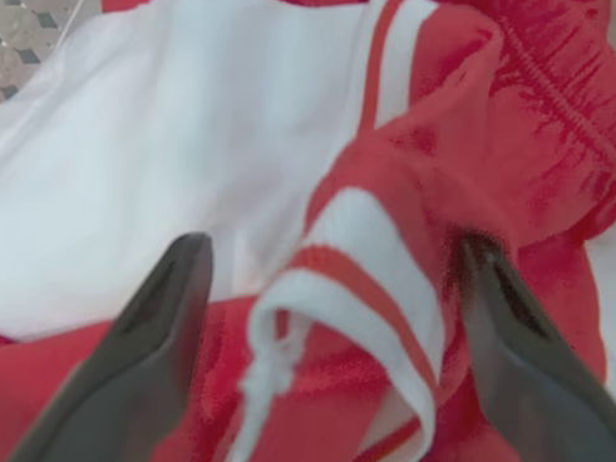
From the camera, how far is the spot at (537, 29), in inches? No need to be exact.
6 inches

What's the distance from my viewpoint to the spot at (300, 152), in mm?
119 millimeters

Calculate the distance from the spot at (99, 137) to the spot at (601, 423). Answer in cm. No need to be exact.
10 centimeters

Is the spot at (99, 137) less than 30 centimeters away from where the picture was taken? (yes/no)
Yes

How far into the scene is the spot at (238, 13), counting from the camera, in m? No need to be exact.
0.12 meters

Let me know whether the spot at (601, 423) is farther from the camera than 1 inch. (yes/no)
Yes

